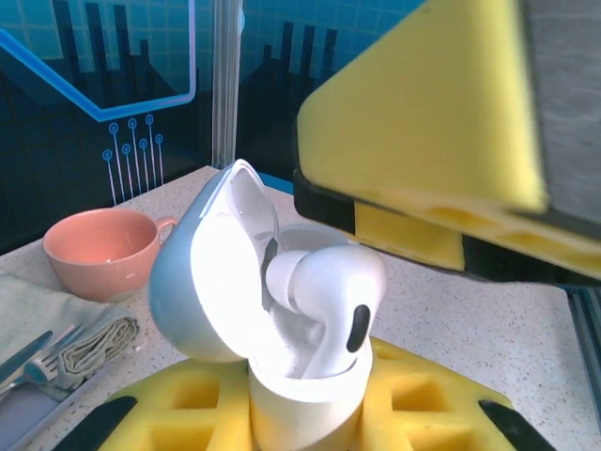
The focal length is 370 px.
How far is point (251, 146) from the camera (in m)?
0.809
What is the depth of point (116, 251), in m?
0.464
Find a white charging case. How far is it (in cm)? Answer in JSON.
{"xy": [213, 309], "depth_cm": 4.9}
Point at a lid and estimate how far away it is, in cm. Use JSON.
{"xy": [226, 229], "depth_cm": 6.5}
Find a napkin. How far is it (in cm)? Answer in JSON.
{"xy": [32, 309], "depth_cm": 37.1}
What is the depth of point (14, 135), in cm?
45.0
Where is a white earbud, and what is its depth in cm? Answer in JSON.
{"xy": [334, 284], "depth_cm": 6.0}
